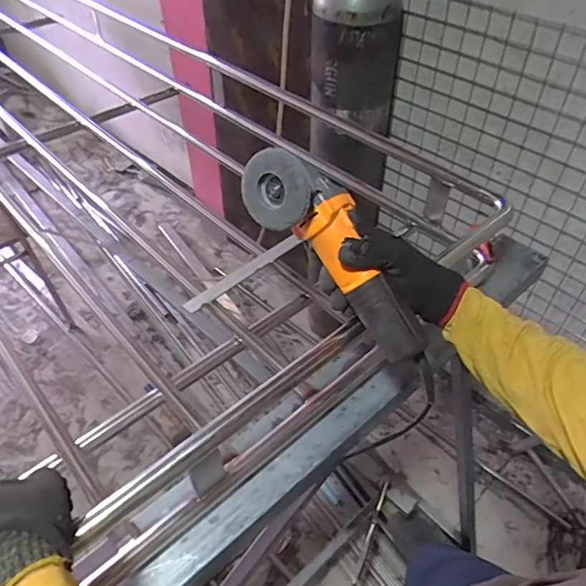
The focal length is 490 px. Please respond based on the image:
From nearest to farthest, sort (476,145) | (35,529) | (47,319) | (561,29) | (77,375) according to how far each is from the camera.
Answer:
(35,529) → (561,29) → (476,145) → (77,375) → (47,319)

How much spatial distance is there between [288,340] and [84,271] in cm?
109.8

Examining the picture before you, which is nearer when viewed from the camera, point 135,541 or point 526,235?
point 135,541

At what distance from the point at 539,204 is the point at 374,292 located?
2.979ft

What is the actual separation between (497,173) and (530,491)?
1.046 m

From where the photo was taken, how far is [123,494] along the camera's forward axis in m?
0.466

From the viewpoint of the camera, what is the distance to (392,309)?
1.844 ft

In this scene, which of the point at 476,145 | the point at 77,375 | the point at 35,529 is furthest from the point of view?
the point at 77,375

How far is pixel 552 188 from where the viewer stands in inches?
47.68

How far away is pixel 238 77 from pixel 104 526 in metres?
1.036

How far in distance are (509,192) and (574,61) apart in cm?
34.9

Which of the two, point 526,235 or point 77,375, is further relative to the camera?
point 77,375

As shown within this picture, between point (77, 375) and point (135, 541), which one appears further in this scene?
point (77, 375)

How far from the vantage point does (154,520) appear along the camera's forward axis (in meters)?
0.583

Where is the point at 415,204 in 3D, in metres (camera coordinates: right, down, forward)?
(0.404, -0.291, 1.628)

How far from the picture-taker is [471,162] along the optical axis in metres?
1.341

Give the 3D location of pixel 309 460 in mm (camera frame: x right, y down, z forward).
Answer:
(21, 216, 638)

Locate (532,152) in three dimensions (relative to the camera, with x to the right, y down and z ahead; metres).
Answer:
(0.582, -0.340, 1.201)

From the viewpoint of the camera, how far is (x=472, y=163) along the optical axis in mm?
1339

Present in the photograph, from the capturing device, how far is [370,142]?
943 mm

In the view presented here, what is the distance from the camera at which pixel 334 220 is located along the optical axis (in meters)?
0.555

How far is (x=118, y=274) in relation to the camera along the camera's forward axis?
2.333 metres

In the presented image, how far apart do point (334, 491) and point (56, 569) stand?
1.347 m
